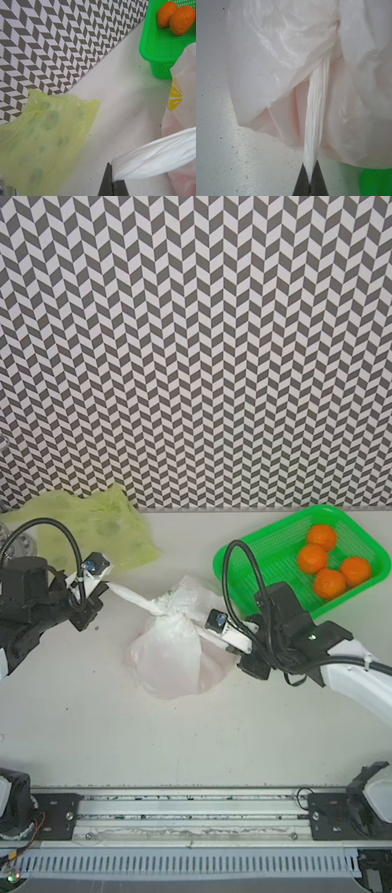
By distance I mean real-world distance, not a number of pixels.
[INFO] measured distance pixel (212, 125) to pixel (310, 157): 0.21 metres
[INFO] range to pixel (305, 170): 0.07 metres
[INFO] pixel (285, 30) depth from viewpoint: 0.07 metres
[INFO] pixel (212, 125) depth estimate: 0.21 metres
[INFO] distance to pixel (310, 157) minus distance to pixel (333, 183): -0.12 metres
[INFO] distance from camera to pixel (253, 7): 0.07 metres
